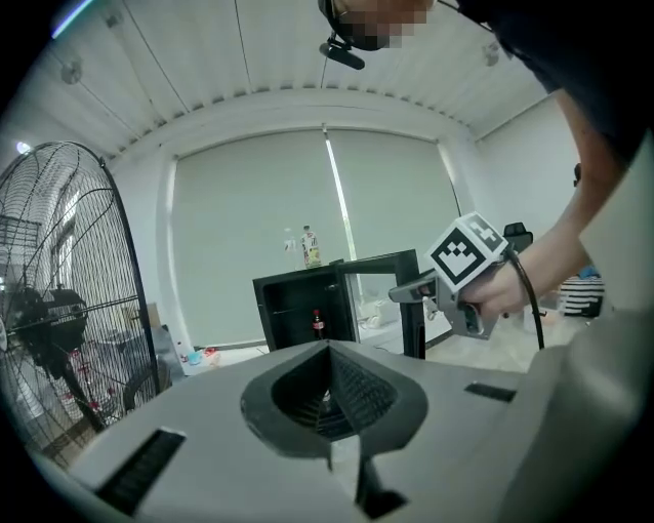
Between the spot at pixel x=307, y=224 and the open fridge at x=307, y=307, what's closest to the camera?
open fridge at x=307, y=307

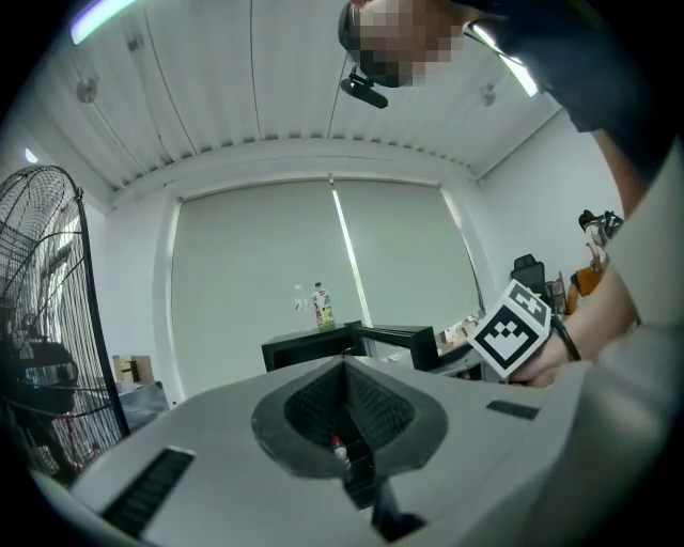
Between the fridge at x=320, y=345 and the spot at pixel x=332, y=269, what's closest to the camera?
fridge at x=320, y=345

